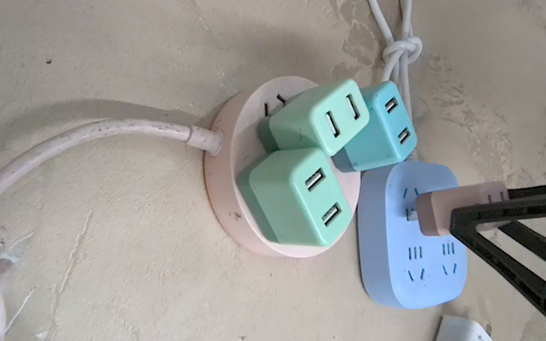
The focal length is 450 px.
estimated 3D distance, point (426, 326) to point (27, 56): 336 millimeters
point (27, 56) depth estimate: 206 millimeters
point (332, 263) observed depth: 311 millimeters
nearest pick (point (203, 168), point (426, 326)): Point (203, 168)
depth reading for point (22, 255): 199 millimeters
farther target (point (292, 320), point (105, 328)): Point (292, 320)
